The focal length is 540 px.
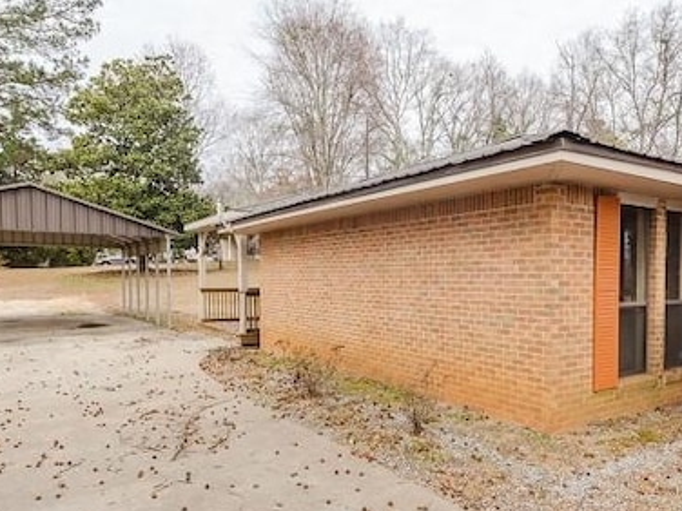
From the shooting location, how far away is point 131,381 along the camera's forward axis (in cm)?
903

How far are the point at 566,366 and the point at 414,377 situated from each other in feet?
7.88

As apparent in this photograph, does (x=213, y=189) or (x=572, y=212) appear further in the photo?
(x=213, y=189)

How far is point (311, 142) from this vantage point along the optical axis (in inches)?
974

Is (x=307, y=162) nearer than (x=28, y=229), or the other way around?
(x=28, y=229)

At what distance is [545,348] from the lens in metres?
5.13

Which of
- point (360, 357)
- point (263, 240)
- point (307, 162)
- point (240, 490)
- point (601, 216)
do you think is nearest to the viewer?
point (240, 490)

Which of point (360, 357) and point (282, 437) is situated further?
point (360, 357)

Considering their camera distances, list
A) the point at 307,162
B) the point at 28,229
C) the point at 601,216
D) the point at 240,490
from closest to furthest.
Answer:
the point at 240,490 → the point at 601,216 → the point at 28,229 → the point at 307,162

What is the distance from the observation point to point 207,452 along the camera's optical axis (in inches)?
214

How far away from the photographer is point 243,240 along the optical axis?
13.2 metres

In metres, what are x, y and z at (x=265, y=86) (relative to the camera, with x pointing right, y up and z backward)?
(-3.25, 7.64, -24.69)

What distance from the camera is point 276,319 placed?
11.4 metres

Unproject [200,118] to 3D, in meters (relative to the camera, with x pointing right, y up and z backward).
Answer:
(-8.48, 8.57, -34.90)

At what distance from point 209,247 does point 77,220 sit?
26.3 meters

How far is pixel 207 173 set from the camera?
119 feet

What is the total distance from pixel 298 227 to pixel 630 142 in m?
20.8

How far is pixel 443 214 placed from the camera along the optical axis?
21.3 ft

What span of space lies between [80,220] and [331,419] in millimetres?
11768

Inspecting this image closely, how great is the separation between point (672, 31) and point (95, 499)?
27.6 m

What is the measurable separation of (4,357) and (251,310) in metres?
5.02

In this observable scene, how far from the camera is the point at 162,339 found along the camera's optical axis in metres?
13.8

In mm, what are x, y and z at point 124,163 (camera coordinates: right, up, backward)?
(-10514, 4632, -28661)
